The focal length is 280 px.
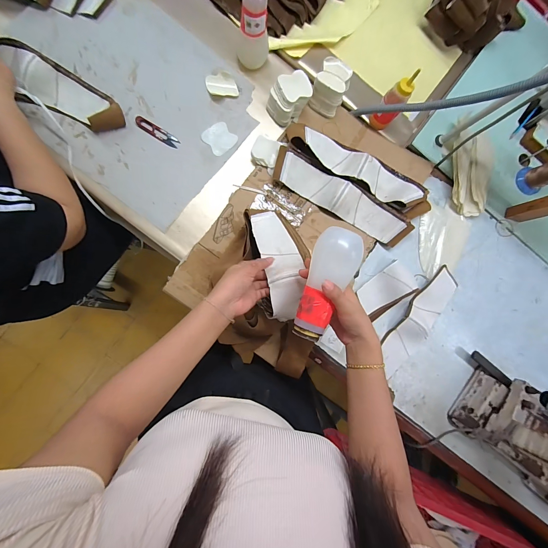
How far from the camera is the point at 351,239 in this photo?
0.405 meters

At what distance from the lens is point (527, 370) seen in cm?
66.2

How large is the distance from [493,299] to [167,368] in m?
0.714

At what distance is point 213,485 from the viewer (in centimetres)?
20.0

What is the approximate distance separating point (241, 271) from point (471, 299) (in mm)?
548

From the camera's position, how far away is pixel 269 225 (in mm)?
549

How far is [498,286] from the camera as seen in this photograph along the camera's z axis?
65.2 centimetres

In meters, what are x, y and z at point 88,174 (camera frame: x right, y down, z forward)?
(-0.392, -0.210, 0.587)

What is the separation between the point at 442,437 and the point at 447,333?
0.232 m

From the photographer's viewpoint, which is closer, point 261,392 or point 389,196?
point 261,392

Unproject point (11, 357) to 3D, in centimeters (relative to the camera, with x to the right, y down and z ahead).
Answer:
(-115.5, 36.6, 121.9)

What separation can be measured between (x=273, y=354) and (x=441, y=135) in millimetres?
642

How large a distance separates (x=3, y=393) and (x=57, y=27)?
142.2 centimetres

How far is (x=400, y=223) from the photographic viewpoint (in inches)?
23.98

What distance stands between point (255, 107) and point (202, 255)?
368 mm

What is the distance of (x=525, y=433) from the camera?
514 mm

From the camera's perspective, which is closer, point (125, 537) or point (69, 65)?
point (125, 537)

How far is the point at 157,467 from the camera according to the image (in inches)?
8.38

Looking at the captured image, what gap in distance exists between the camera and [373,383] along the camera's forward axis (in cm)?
39.4

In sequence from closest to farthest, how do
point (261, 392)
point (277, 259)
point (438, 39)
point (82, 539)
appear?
point (82, 539), point (261, 392), point (277, 259), point (438, 39)

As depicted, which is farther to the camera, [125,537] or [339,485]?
[339,485]

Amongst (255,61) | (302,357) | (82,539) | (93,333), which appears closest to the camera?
(82,539)

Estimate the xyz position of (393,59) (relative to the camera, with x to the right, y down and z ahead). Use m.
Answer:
(0.288, -0.516, 0.669)
